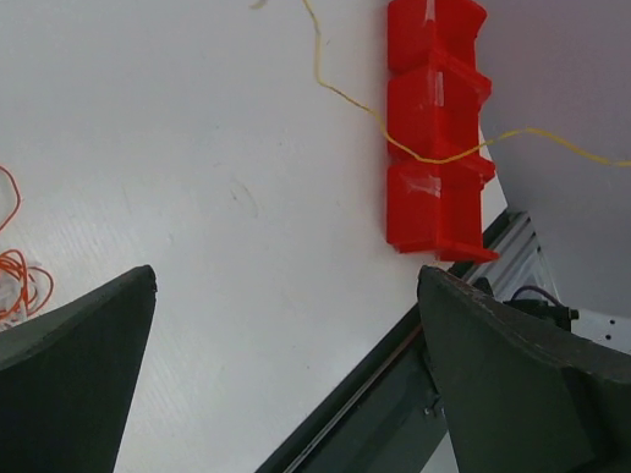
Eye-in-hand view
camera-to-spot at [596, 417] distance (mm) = 65
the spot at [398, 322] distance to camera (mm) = 607
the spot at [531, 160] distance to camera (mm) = 830
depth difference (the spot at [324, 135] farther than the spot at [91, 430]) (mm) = 450
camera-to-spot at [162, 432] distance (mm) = 387
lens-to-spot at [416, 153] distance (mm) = 586
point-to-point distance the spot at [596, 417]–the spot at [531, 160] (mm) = 848
